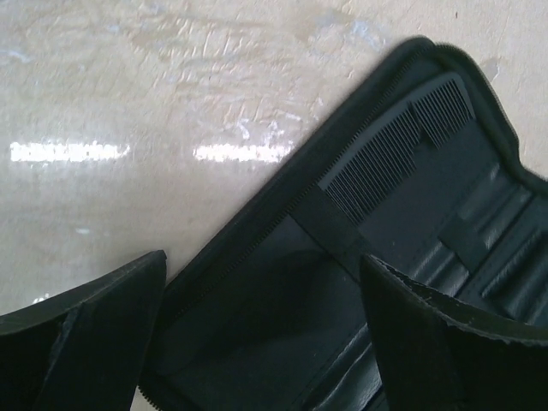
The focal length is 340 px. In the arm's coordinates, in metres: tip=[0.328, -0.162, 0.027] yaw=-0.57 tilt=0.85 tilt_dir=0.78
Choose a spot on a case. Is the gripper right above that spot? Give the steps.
Case: at (258, 342)
Going straight down, the gripper lands at: (258, 260)
Offset right in the image: about 0.001 m
Offset up in the image: about -0.040 m
Image right, in the arm's axes = (cos(yaw), sin(yaw)) = (cos(-0.57), sin(-0.57)) = (0.842, -0.540)
Image up, in the arm's axes = (-sin(yaw), cos(yaw)) = (0.540, 0.842)
Move = offset right * image right + offset up * image up = 0.001 * (0.842, -0.540) + (-0.040) * (0.540, 0.842) = (-0.021, -0.034) m
New position = tip + move = (0.328, -0.162) + (-0.021, -0.034) = (0.307, -0.196) m
Length of the move = sqrt((-0.021)^2 + (-0.034)^2) = 0.040 m
Lined up (within 0.02 m)? 0.040 >= 0.02, so no
